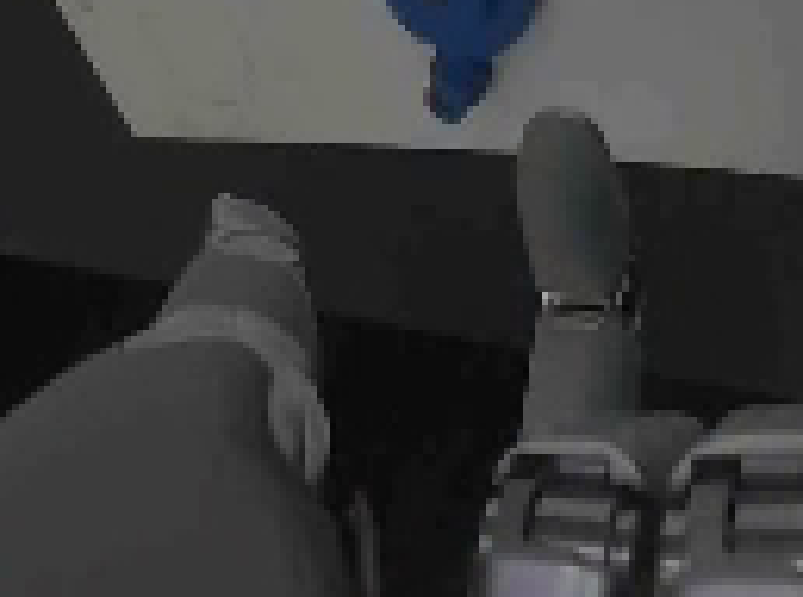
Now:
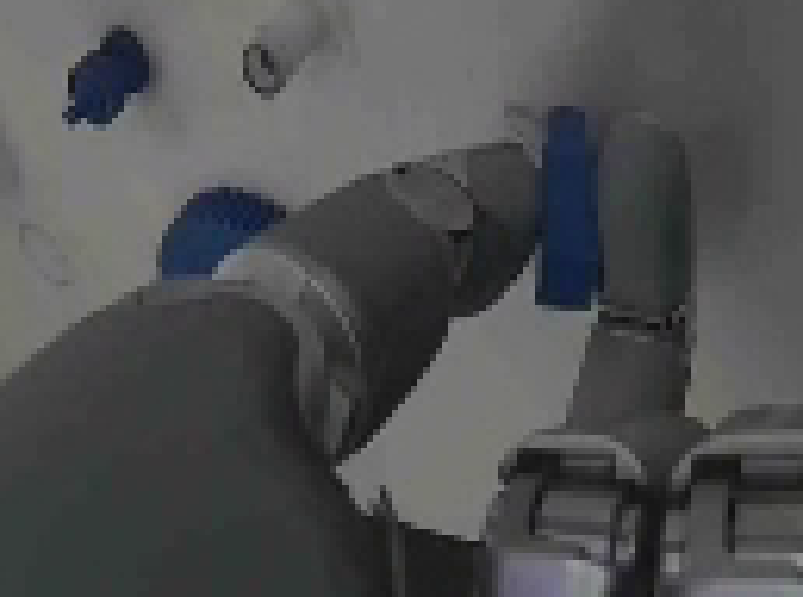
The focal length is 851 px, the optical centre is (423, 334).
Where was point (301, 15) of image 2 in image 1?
out of view
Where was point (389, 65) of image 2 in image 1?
out of view
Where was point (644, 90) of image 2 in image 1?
out of view
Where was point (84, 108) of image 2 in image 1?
out of view
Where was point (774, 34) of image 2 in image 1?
out of view
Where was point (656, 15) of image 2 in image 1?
out of view
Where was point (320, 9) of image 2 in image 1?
out of view
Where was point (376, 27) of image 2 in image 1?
out of view
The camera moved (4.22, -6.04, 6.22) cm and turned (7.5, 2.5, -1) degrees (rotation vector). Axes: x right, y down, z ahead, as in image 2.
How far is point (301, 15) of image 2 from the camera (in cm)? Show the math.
Same point in image 1: out of view, so can't triangulate
Depth ~ 15.7 cm
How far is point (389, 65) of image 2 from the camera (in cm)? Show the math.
Same point in image 1: out of view, so can't triangulate
Depth ~ 16.0 cm
